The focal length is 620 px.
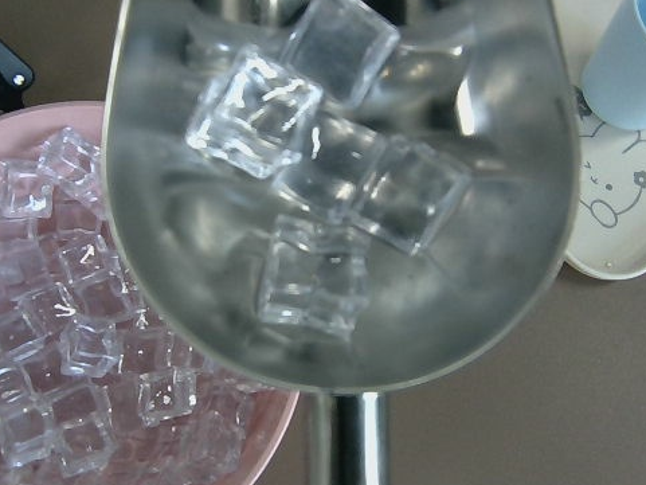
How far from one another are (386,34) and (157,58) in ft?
0.166

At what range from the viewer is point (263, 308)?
0.126m

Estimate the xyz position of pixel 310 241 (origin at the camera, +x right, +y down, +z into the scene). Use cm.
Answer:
(-0.3, 0.0, 13.2)

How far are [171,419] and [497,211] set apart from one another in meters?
0.208

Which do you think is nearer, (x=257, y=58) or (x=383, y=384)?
(x=383, y=384)

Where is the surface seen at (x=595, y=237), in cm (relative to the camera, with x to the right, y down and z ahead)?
(15.6, -0.3, 36.6)

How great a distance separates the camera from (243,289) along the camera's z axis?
0.128 m

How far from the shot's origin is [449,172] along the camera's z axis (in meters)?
0.134

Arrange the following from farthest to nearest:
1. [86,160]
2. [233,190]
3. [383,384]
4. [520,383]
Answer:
[520,383] → [86,160] → [233,190] → [383,384]

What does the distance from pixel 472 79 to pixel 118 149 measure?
0.256 feet

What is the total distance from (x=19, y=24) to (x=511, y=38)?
1.162ft

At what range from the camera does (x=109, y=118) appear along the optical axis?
0.125 metres

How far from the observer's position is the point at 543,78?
0.135m

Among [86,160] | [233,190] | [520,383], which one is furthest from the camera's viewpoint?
[520,383]

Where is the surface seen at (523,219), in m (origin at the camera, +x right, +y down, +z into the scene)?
(0.041, -0.005, 0.130)

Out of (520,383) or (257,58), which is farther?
(520,383)

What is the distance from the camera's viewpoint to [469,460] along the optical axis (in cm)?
33.3

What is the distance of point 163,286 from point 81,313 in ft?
0.626

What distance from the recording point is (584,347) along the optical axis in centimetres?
35.3

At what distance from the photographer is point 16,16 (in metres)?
0.389

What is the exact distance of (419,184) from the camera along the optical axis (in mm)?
134

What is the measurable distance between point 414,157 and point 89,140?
20.1cm

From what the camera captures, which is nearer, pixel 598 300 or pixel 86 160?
pixel 86 160
